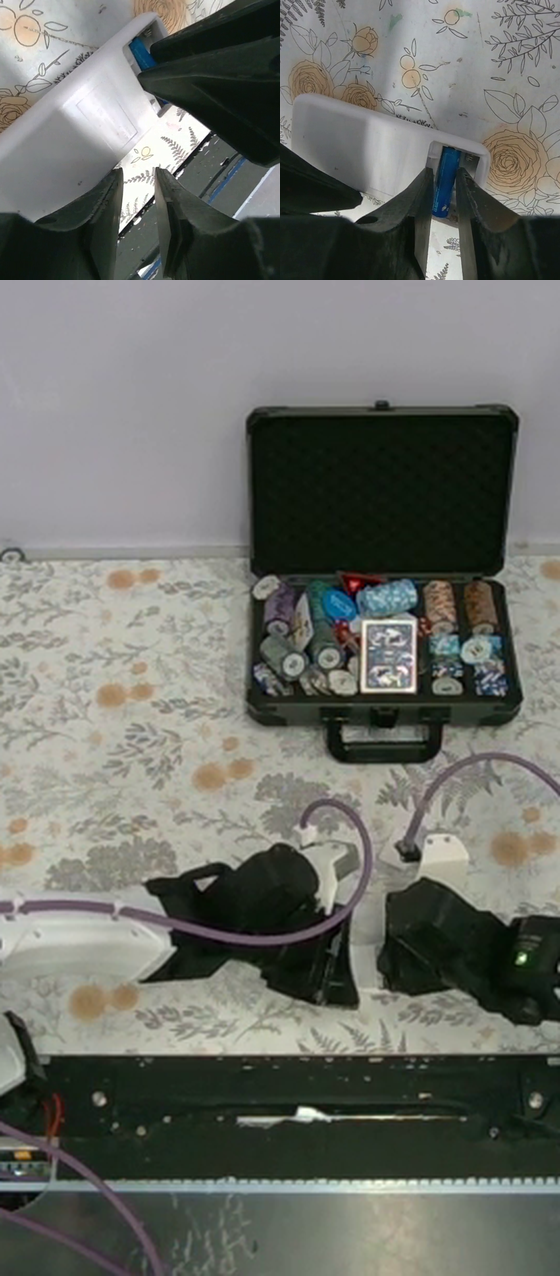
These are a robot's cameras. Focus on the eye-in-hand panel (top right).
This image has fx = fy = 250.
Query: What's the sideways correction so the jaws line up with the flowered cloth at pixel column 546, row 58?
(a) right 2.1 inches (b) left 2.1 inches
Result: (a) right 2.1 inches
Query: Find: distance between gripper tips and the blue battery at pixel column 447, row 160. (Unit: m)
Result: 0.010 metres
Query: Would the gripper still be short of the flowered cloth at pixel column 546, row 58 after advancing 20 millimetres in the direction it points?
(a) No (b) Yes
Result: (b) Yes
